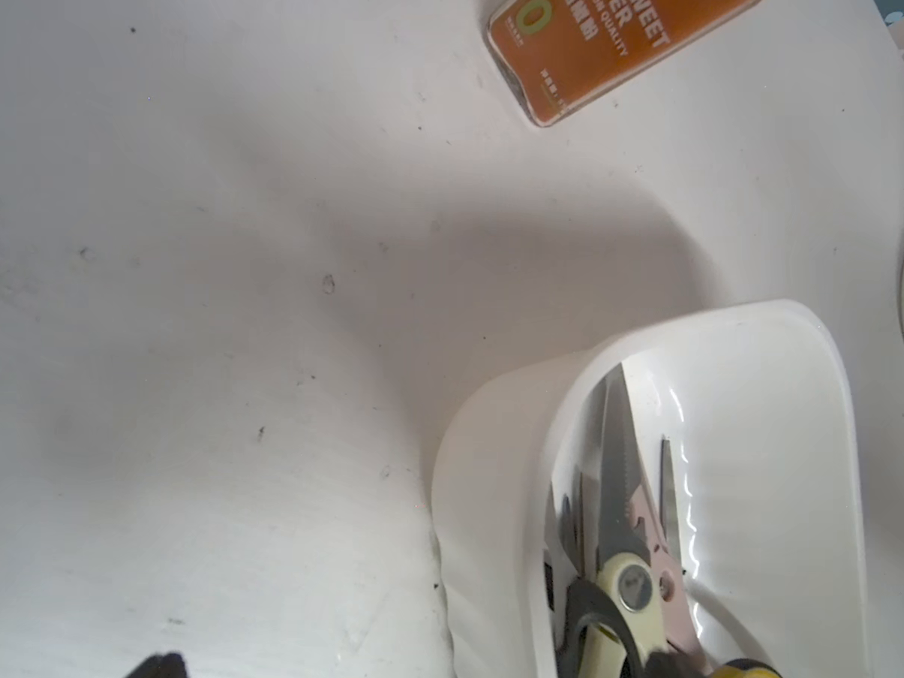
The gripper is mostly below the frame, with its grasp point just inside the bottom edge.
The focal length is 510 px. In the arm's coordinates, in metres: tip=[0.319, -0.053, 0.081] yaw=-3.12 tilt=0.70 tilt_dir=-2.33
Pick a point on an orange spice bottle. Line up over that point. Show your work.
Orange spice bottle: at (612, 8)
Going straight down, the gripper lands at: (300, 565)
Offset right in the picture ≈ 0.077 m
Offset up in the picture ≈ 0.156 m
Picture right, in the arm's axes = (cos(yaw), sin(yaw)) = (cos(-3.12), sin(-3.12)) = (-1.000, -0.022)
Picture up, in the arm's axes = (-sin(yaw), cos(yaw)) = (0.022, -1.000)
Move = offset right × picture right + offset up × picture up = 0.077 × (-1.000, -0.022) + 0.156 × (0.022, -1.000) = (-0.074, -0.158) m
Goal = tip + move = (0.319, -0.053) + (-0.074, -0.158) = (0.245, -0.211) m
Length of the move = √((-0.074)² + (-0.158)²) = 0.174 m
Lined up already (within 0.02 m)? 0.174 ≥ 0.02, so no
